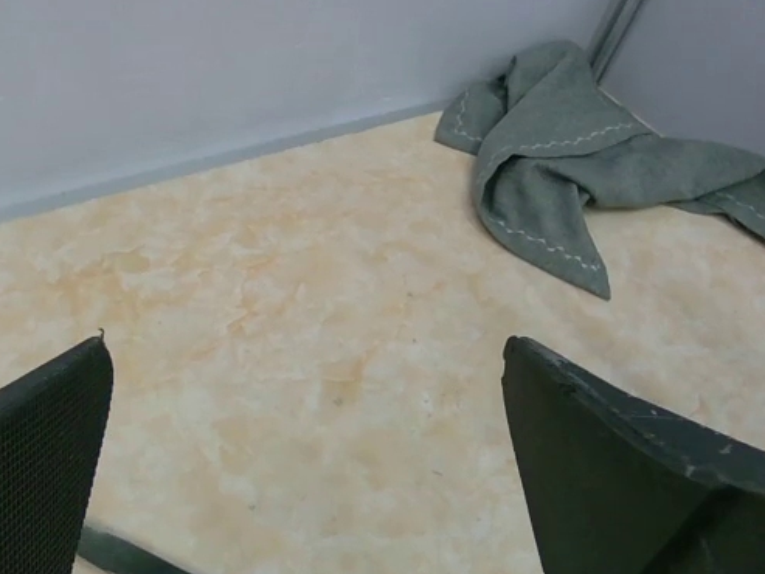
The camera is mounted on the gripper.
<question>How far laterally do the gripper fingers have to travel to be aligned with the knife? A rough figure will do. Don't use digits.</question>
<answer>twelve centimetres left</answer>
